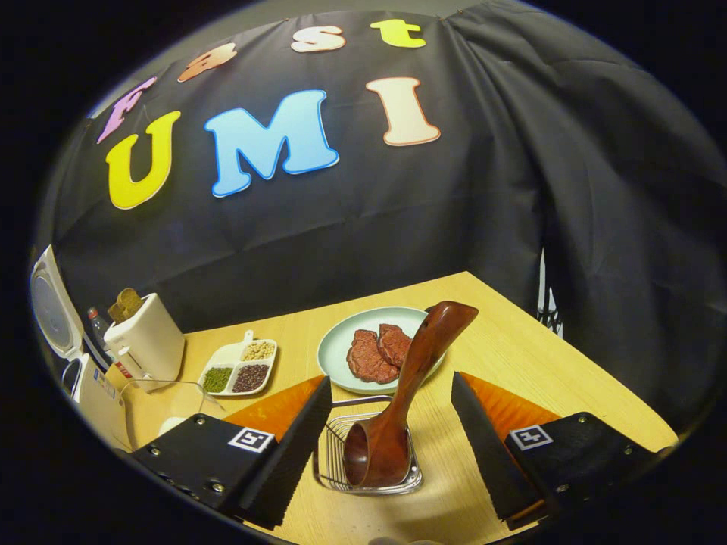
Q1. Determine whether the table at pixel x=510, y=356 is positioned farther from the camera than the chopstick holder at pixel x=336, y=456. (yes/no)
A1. Yes

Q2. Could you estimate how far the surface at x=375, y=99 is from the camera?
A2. Close to 50.9 centimeters.

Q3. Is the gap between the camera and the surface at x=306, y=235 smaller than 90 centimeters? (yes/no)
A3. Yes

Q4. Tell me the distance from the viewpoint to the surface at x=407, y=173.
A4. The camera is 57.9 centimeters from the surface at x=407, y=173.

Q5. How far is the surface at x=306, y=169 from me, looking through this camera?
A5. About 55.5 centimeters.

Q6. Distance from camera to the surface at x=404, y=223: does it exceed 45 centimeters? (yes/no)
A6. Yes

